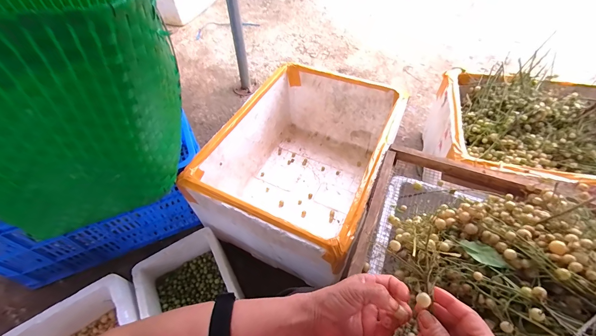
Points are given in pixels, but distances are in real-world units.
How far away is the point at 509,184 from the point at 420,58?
1.053m

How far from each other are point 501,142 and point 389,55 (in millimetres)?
870

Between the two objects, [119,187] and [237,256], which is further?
[237,256]

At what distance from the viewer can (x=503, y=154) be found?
0.768m

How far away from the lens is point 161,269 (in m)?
0.728

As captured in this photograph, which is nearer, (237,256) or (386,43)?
(237,256)

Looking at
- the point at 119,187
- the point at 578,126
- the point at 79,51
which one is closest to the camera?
the point at 79,51

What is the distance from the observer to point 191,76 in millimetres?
1354

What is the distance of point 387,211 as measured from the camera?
1.973ft

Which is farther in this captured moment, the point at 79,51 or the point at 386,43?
the point at 386,43

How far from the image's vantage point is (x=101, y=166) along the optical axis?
487mm

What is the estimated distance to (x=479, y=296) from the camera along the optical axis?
404 millimetres

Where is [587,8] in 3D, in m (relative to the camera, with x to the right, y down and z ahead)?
(1.759, -0.965, 1.674)

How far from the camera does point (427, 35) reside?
5.090 feet

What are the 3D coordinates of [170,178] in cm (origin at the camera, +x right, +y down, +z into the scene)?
(-29.1, 2.5, 63.1)

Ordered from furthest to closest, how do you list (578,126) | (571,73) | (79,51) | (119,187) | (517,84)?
(571,73) > (517,84) > (578,126) > (119,187) > (79,51)

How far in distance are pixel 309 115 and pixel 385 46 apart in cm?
76.6

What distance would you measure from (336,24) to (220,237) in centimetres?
142.7

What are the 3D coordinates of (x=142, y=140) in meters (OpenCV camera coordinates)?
(-0.295, -0.053, 0.523)

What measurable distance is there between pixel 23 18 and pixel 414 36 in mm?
1678

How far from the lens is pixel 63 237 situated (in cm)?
68.8

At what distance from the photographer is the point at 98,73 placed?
1.290 ft

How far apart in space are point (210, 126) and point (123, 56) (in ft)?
2.599
